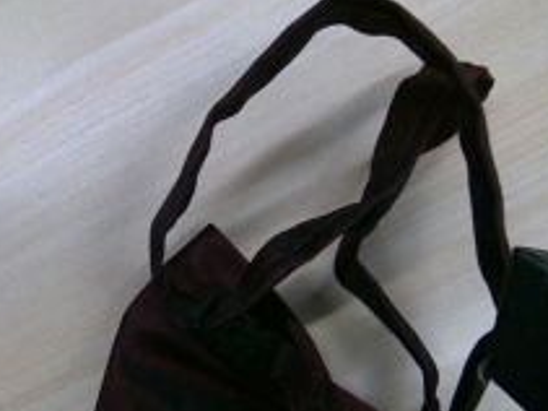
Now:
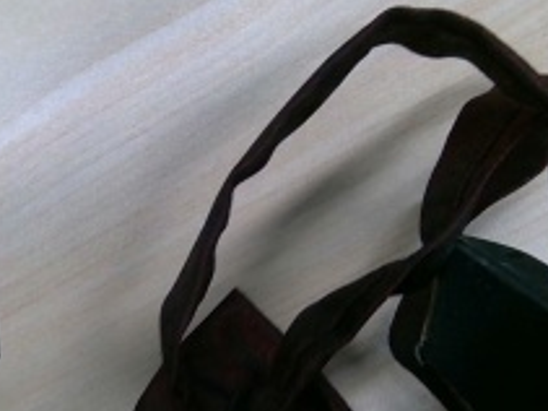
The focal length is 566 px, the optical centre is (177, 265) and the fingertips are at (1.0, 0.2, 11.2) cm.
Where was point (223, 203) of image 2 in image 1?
[203, 137]
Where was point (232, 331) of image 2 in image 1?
[207, 256]
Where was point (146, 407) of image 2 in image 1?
[133, 314]
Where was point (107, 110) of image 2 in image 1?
[109, 84]
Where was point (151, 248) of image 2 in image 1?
[143, 193]
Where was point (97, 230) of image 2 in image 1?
[98, 179]
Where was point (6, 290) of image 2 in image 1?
[19, 227]
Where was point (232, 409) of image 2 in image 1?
[203, 310]
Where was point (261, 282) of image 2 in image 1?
[232, 223]
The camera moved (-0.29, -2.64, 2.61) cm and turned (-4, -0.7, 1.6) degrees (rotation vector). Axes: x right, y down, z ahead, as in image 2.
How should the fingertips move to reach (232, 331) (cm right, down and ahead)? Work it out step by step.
In image 1: (207, 256)
Lens distortion: small
Without the rotation = (207, 256) rotated by (4, 0.7, -1.6) degrees = (213, 215)
Shift in y = 215 - 331 = -116 px
Pixels from centre = 215 - 265 = -50 px
Depth = (focal length * move down - pixels from centre * move ahead) / shift = (566 * (-2.64) - (-50) * 2.61) / (-116) = (-1494.24 - (-130.5)) / (-116) = -1363.74 / (-116) = 11.8 cm
Right of the camera = (x - centre x) * depth / focal length = (232 - 177) * 11.8 / 566 = 1.1 cm
Down from the camera = (y - centre y) * depth / focal length = (331 - 265) * 11.8 / 566 = 1.4 cm
Offset = (right, down, depth) - fingertips = (1.1, 1.4, 11.8) - (1.0, 0.2, 11.2) = (0.1, 1.2, 0.6) cm
Between the fingers? maybe
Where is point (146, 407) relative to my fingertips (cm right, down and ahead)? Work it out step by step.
In image 1: (133, 314)
Lens distortion: small
Without the rotation = (133, 314) rotated by (4, 0.7, -1.6) degrees = (141, 275)
Shift in y = 275 - 407 = -132 px
Pixels from centre = 275 - 265 = 10 px
Depth = (focal length * move down - pixels from centre * move ahead) / shift = (566 * (-2.64) - 10 * 2.61) / (-132) = (-1494.24 - 26.1) / (-132) = -1520.34 / (-132) = 11.5 cm
Right of the camera = (x - centre x) * depth / focal length = (146 - 177) * 11.5 / 566 = -0.6 cm
Down from the camera = (y - centre y) * depth / focal length = (407 - 265) * 11.5 / 566 = 2.9 cm
Offset = (right, down, depth) - fingertips = (-0.6, 2.9, 11.5) - (1.0, 0.2, 11.2) = (-1.6, 2.7, 0.3) cm
Between the fingers? no
